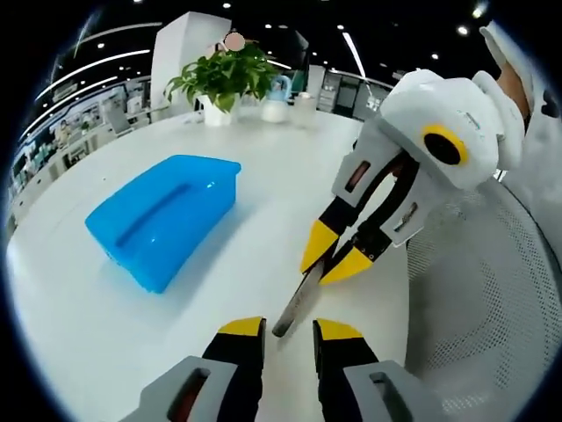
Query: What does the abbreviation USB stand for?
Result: Universal Serial Bus
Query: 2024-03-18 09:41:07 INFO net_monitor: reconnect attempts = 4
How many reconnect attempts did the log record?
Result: The log recorded 4 reconnect attempts.
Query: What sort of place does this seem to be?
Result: It looks like a large indoor workspace with a dark ceiling and bright strip lights.
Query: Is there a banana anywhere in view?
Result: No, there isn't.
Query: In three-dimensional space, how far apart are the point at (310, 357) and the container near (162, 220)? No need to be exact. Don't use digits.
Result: twenty-two centimetres
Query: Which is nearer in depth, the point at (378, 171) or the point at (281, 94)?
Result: the point at (378, 171)
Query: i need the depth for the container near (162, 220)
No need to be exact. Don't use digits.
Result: nineteen centimetres
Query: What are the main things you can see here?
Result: Blue container, potted plant, two grippers, grey tool, mesh basket, pitcher
